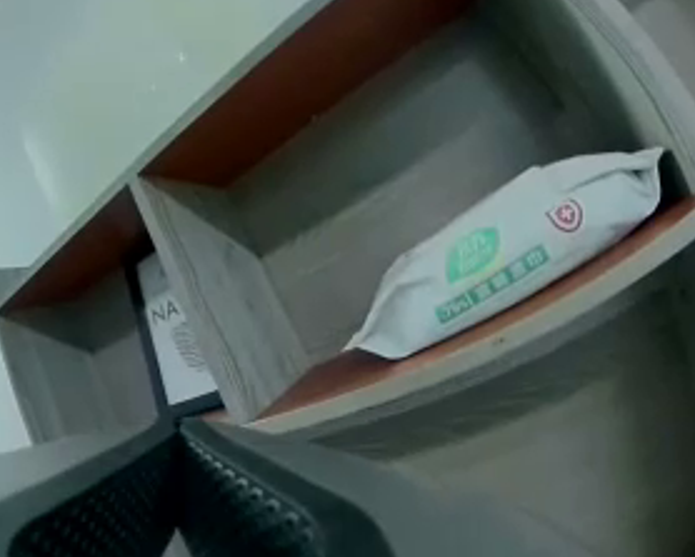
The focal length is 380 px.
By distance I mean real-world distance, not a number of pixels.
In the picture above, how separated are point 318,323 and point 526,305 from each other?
0.654 ft

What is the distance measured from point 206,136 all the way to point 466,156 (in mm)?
214

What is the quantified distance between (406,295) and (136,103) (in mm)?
417

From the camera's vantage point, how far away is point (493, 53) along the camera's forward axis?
30.7 centimetres

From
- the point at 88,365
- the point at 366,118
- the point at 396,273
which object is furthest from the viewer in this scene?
the point at 88,365

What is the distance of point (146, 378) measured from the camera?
1.398ft

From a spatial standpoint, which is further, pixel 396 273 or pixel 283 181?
pixel 283 181

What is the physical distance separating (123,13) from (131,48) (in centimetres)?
7.0

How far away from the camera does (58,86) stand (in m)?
0.442

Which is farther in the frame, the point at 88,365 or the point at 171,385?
the point at 88,365

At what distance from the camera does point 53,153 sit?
17.98 inches

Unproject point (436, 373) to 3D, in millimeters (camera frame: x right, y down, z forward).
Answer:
(48, 50, 214)

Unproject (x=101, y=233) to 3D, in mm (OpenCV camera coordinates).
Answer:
(-231, -41, 305)

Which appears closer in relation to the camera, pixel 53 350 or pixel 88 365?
pixel 53 350

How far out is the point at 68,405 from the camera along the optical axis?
1.269 ft

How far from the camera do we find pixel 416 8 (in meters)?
0.262

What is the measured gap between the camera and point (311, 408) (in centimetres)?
23.3

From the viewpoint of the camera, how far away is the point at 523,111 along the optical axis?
1.012 ft

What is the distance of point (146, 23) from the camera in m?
0.387

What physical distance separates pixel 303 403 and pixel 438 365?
8.9 centimetres

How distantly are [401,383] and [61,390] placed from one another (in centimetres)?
43.1

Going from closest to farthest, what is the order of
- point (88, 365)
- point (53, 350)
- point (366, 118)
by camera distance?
point (366, 118), point (53, 350), point (88, 365)

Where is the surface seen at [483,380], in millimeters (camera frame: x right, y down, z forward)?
(116, 85, 336)
